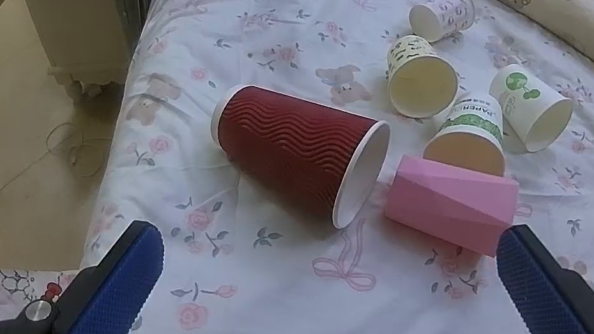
- From the camera's view, which of left or right makes the statement 'the red ribbed cup located at (310, 151) lies to the ___ of the green-print paper cup located at (537, 111)' true? Return JSON.
- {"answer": "left"}
- On a slide of this picture viewed from its printed side, which way from the green-print paper cup located at (537, 111) is the red ribbed cup located at (310, 151), left or right? Return JSON.
- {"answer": "left"}
